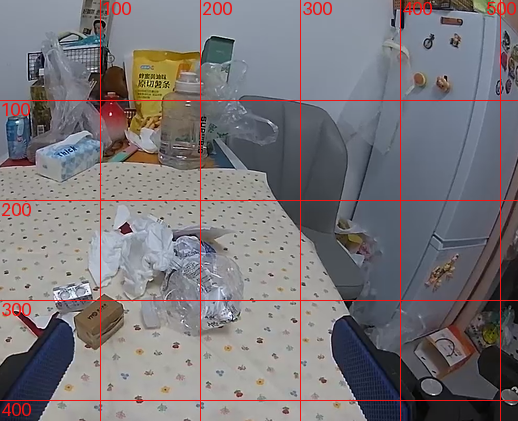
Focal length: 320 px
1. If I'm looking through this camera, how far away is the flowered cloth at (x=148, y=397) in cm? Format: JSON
{"value_cm": 23.7}
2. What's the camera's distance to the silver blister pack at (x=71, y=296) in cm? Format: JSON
{"value_cm": 28.3}
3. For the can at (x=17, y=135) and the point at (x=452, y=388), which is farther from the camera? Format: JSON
{"value": "point at (x=452, y=388)"}
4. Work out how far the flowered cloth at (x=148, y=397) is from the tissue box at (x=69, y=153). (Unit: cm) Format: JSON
{"value_cm": 54.0}
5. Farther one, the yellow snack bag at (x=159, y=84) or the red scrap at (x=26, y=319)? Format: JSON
{"value": "yellow snack bag"}
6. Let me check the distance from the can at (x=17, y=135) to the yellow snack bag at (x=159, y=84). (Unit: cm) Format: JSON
{"value_cm": 43.4}
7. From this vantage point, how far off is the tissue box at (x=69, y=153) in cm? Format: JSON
{"value_cm": 58.2}
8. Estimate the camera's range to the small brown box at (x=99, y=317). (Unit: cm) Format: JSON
{"value_cm": 26.8}
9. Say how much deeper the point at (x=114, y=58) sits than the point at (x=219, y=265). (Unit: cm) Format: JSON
{"value_cm": 66.3}
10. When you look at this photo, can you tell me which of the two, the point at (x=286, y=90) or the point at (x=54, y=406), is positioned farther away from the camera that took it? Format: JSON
{"value": "point at (x=286, y=90)"}
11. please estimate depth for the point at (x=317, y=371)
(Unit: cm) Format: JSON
{"value_cm": 30.5}
